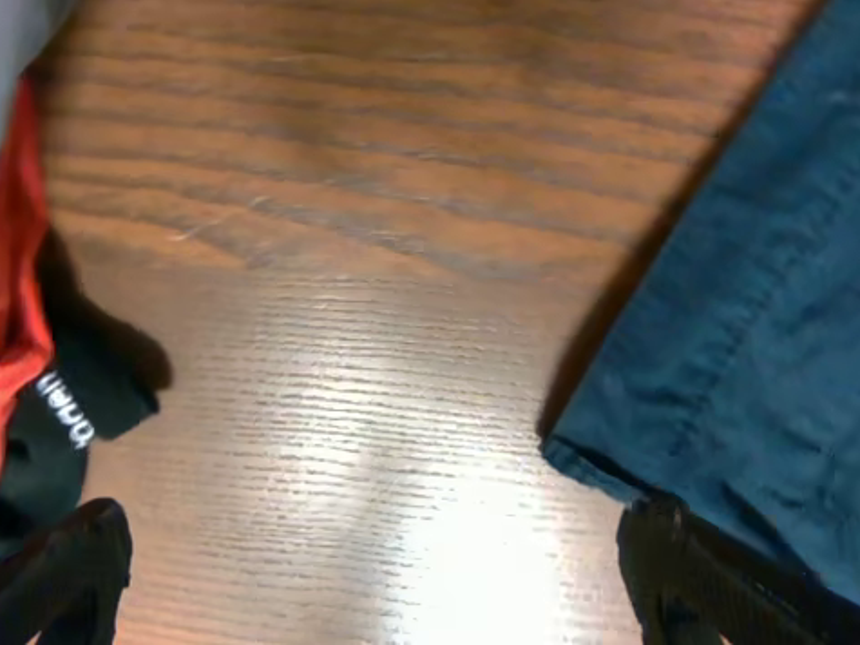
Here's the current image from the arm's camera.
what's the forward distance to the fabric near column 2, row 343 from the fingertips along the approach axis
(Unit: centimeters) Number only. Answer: 9.2
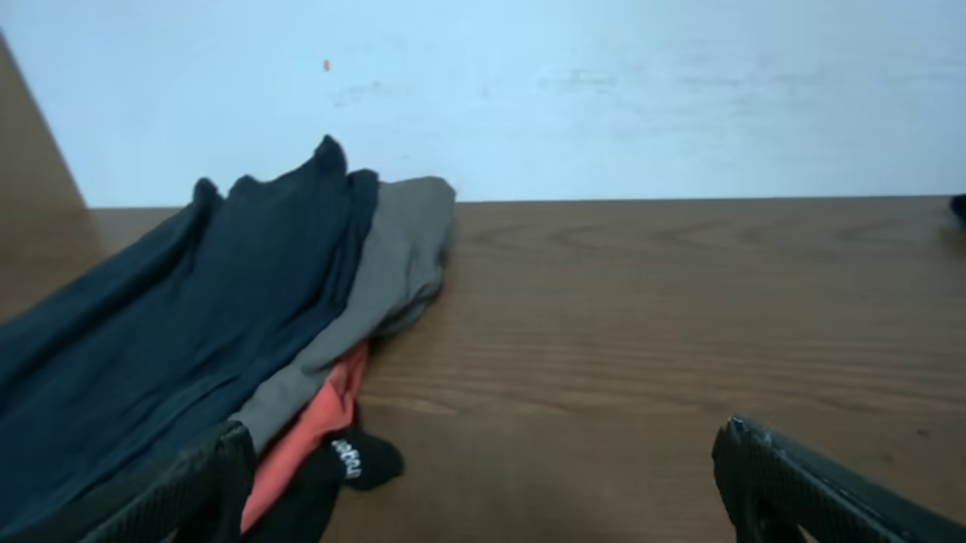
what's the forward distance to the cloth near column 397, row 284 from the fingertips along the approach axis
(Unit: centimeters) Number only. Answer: 26.6
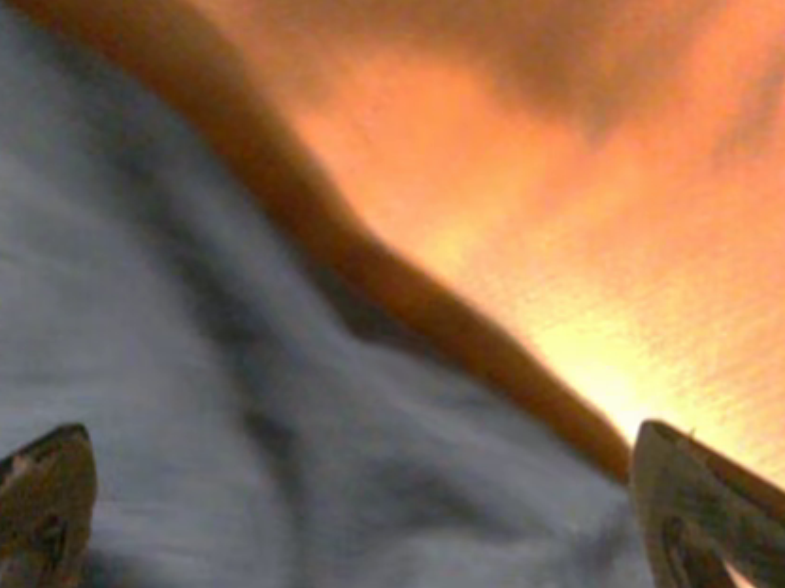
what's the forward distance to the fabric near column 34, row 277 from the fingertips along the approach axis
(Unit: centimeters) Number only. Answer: 8.5
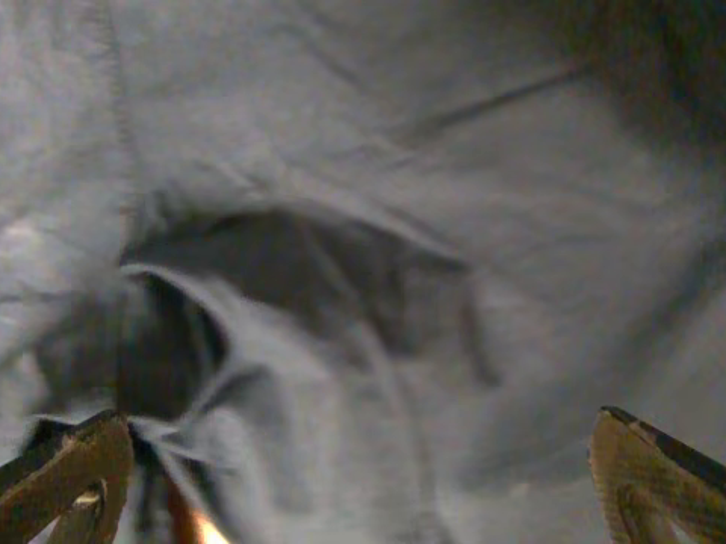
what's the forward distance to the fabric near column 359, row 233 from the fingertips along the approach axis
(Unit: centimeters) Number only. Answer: 12.0
